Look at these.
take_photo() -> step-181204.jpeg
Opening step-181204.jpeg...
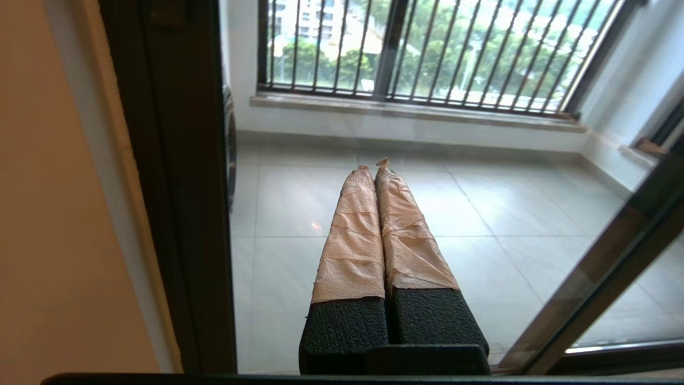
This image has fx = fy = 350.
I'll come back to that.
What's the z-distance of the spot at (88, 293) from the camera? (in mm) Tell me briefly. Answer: Its depth is about 270 mm.
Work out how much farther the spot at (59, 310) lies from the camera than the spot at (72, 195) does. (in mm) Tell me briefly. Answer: Around 40 mm deeper.
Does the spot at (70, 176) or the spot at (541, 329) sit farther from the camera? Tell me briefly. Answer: The spot at (541, 329) is more distant.
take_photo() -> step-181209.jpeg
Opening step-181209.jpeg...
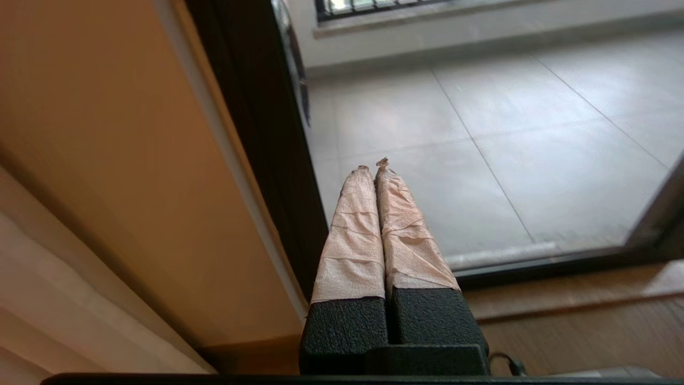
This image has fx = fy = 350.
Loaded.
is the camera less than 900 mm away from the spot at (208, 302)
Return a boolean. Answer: True
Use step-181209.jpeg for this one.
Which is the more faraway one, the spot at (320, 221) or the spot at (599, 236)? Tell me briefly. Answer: The spot at (599, 236) is further away.
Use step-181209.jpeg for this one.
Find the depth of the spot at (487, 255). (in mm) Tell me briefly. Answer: Estimated at 947 mm.
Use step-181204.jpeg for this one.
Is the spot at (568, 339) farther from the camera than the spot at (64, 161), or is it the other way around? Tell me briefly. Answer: That would be the spot at (568, 339).
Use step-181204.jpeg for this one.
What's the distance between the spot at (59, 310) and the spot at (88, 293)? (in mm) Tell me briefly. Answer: Roughly 23 mm.
